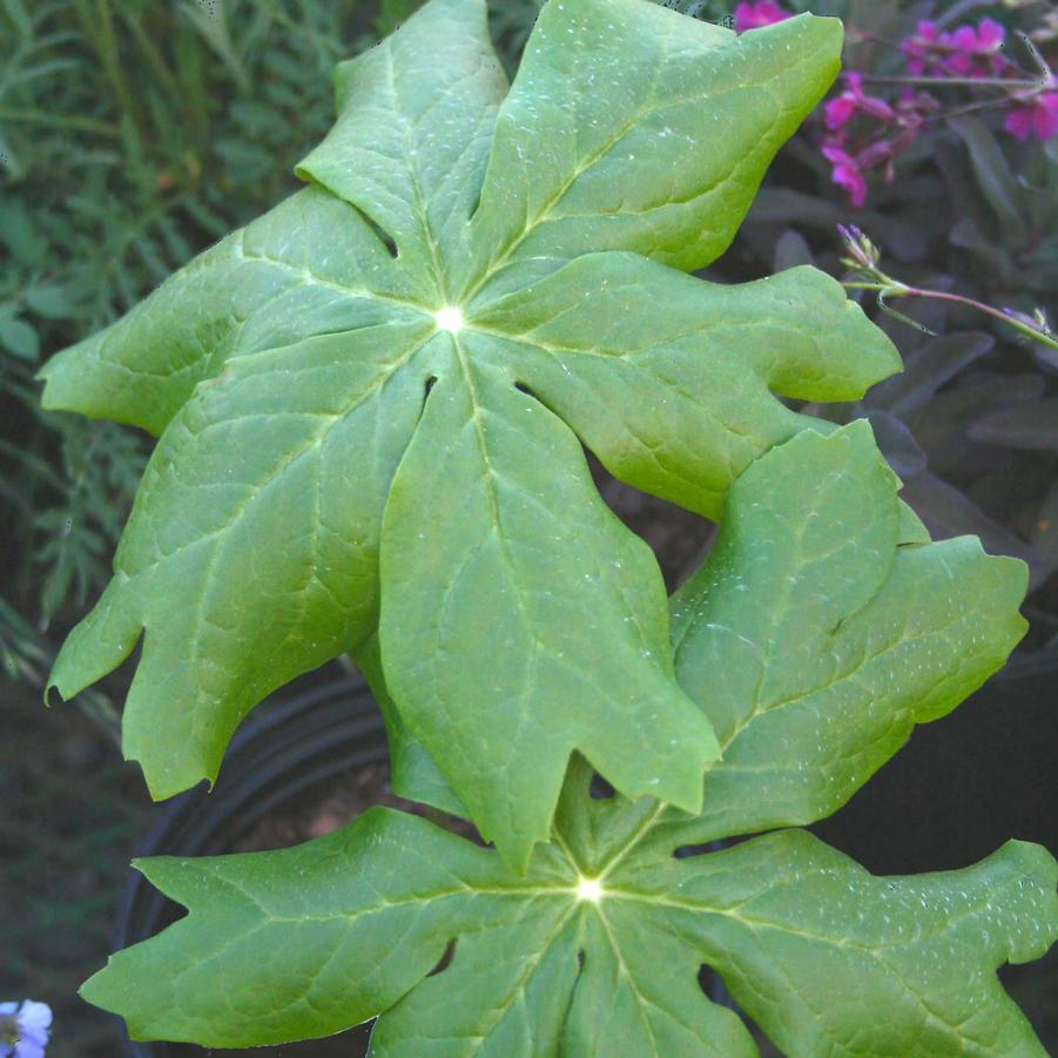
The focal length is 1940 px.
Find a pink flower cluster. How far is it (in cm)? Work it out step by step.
Position in the image: (866, 136)
Edges: (833, 180), (904, 93)
Size in the image = √((904 − 833)² + (180 − 93)²) = 112 px
Physical size ≈ 4.0 cm
Distance = focal length × physical size ÷ size in the image = 1940 × 4.0 ÷ 112 = 69.3 cm
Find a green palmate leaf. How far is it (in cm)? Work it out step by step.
Position in the image: (626, 866)
Edges: (140, 1035), (1021, 633)
Size in the image = √((1021 − 140)² + (1035 − 633)²) = 968 px
Physical size ≈ 25.9 cm
Distance = focal length × physical size ÷ size in the image = 1940 × 25.9 ÷ 968 = 51.9 cm
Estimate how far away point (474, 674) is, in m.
0.491
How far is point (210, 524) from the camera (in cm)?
51.0
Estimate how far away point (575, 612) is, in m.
0.489
